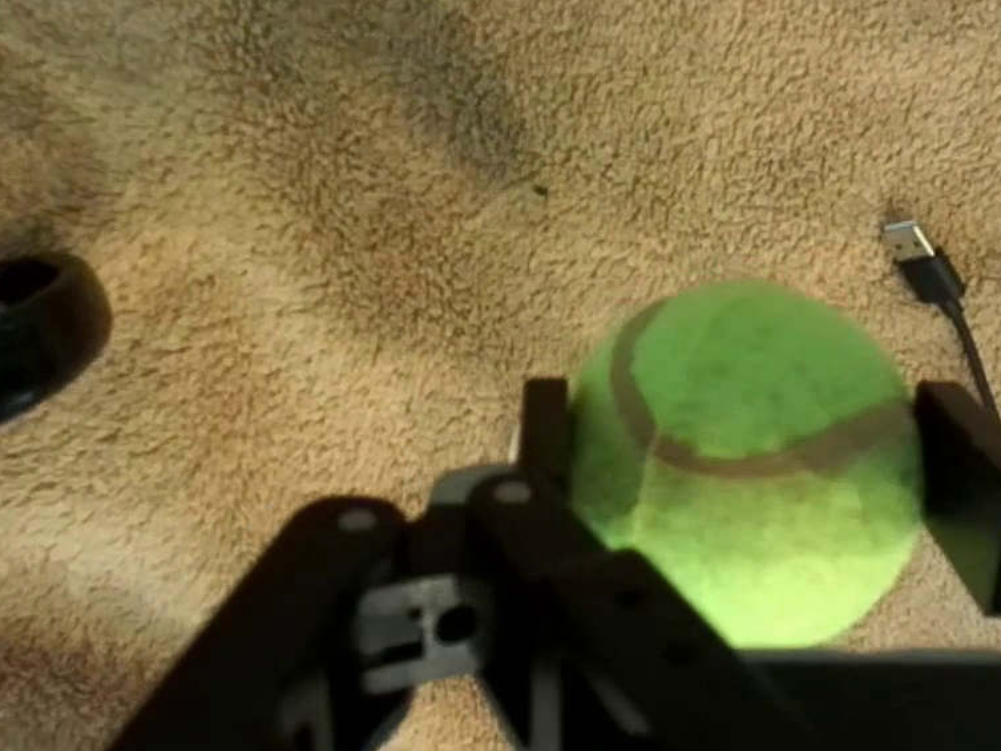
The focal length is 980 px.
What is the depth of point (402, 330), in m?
0.247
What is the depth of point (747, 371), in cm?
14.5
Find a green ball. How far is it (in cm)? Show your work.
Pixel: (747, 456)
Edge pixels: (610, 336), (900, 570)
Apparent size = sqrt((900 - 610)^2 + (570 - 336)^2) = 373 px
True size: about 5.8 cm
Depth = focal length * true size / apparent size = 980 * 5.8 / 373 = 15.2 cm
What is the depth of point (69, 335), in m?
0.171
